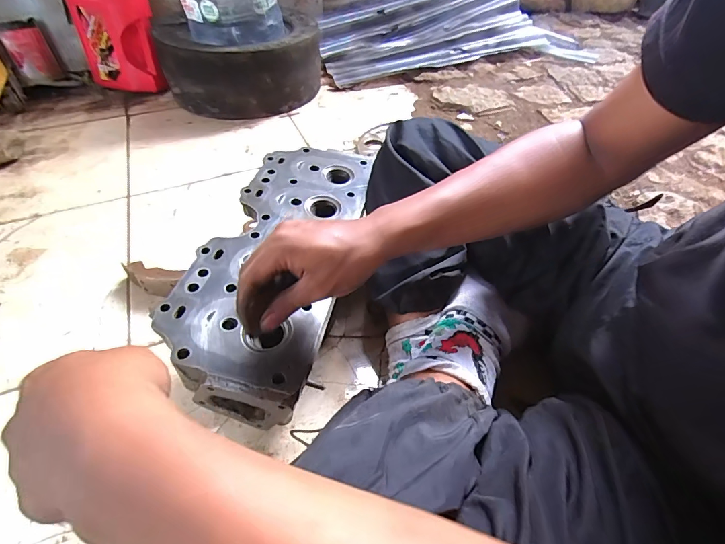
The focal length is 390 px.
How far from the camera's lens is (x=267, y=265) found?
1.068 ft

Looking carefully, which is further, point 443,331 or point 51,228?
point 51,228

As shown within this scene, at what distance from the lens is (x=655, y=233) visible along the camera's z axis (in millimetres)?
425

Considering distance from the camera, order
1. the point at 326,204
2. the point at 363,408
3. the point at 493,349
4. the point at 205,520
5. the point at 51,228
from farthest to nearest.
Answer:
the point at 51,228 → the point at 326,204 → the point at 493,349 → the point at 363,408 → the point at 205,520

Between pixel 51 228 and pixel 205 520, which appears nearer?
pixel 205 520

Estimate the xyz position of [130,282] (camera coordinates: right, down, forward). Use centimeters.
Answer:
(-36.8, 1.6, 62.3)

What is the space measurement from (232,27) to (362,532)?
1.135 metres

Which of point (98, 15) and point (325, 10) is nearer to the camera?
point (98, 15)

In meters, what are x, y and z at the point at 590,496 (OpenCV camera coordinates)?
(0.151, 0.148, 0.260)

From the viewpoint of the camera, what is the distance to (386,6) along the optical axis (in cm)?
140.5

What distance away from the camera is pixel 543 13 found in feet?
5.715

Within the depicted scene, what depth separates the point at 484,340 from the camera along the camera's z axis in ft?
1.401

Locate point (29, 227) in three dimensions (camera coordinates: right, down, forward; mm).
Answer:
(-607, -82, 717)

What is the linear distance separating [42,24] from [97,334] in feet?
3.412

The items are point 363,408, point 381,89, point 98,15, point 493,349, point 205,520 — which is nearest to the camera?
point 205,520

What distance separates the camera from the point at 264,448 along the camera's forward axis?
46.0 centimetres

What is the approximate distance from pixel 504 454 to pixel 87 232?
768 millimetres

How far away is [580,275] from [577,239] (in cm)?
4.4

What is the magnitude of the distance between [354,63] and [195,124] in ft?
1.919

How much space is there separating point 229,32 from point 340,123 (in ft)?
1.168

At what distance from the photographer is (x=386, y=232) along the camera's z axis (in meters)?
0.340

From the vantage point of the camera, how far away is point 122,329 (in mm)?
577

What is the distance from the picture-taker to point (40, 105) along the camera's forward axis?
1009 mm
